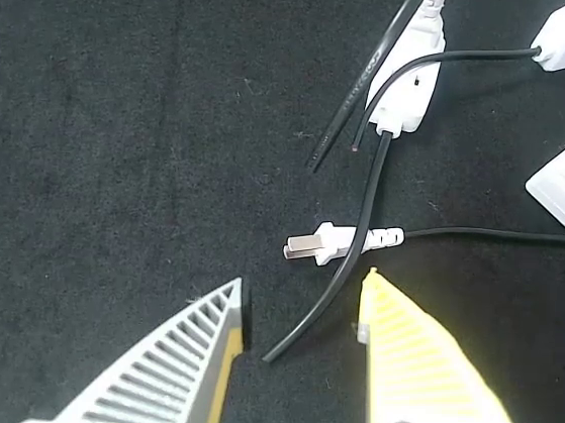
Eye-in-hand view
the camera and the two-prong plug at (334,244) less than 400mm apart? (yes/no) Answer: Yes
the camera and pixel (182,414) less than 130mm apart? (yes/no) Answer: Yes
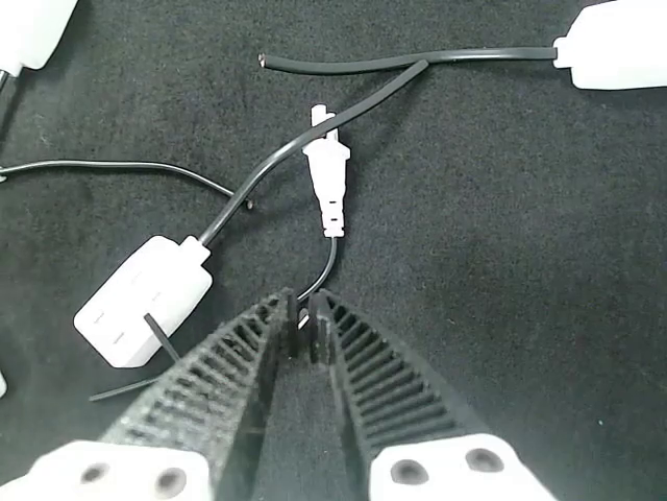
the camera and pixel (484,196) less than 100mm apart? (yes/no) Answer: No
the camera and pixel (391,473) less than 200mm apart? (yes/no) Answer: Yes
